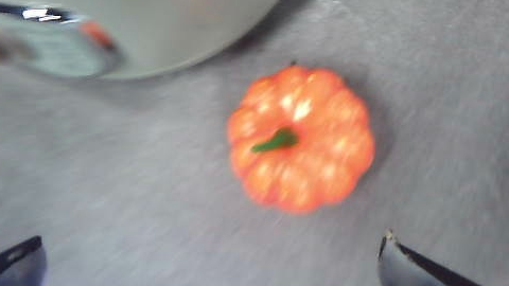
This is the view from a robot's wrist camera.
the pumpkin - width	8.0 centimetres
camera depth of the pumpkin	25.6 centimetres
